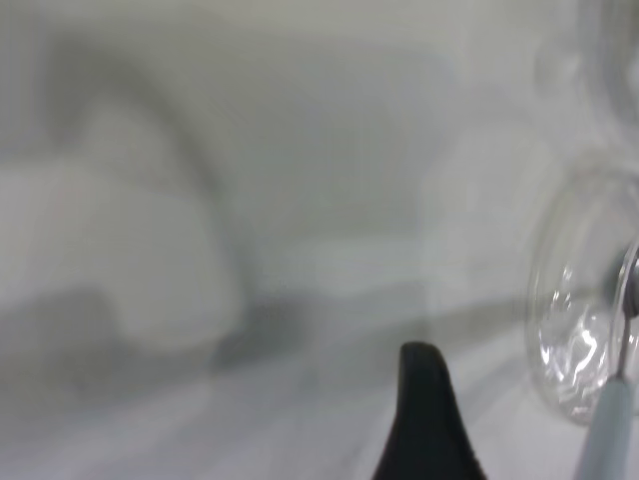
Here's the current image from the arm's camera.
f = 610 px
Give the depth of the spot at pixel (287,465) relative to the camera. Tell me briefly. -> The camera is 14.0 cm from the spot at pixel (287,465).
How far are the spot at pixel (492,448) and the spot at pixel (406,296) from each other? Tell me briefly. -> Around 7.0 cm.
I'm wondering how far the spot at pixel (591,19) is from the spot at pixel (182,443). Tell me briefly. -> Somewhere around 17.9 cm.
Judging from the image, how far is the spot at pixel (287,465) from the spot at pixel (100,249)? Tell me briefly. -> Looks like 6.7 cm.
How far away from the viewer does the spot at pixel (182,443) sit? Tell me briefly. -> Approximately 12.1 cm.
